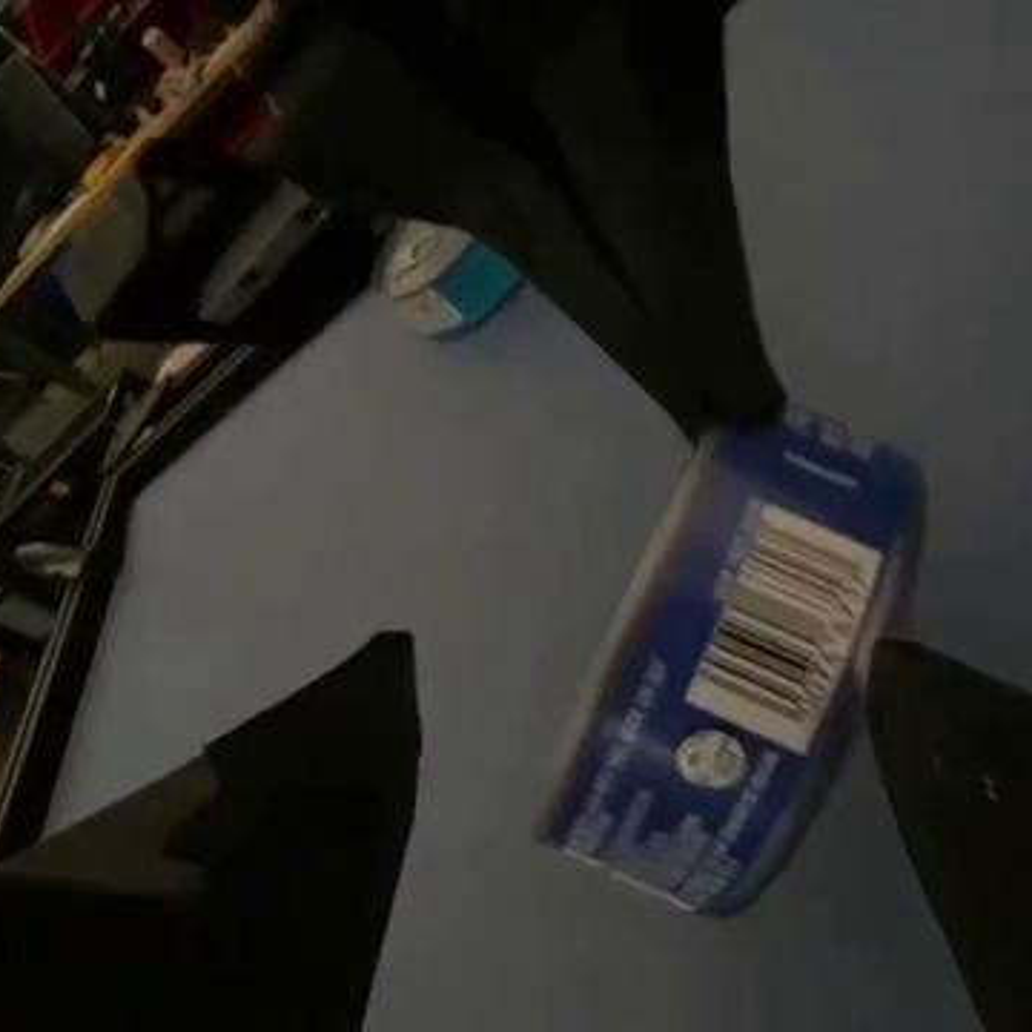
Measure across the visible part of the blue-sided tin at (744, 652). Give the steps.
Physical size ≈ 7.1 cm
Edge pixels: (638, 883), (846, 432)
Size in pixels = sqrt((846 - 638)^2 + (883 - 432)^2) = 497 px
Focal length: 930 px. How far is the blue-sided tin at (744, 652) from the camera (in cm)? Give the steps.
Depth = focal length * physical size / size in pixels = 930 * 7.1 / 497 = 13.3 cm
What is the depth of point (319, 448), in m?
0.465
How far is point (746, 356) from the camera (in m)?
0.135
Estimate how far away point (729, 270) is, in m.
0.135
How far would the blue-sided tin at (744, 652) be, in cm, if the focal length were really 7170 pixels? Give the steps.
Depth = focal length * physical size / size in pixels = 7170 * 7.1 / 497 = 102.4 cm
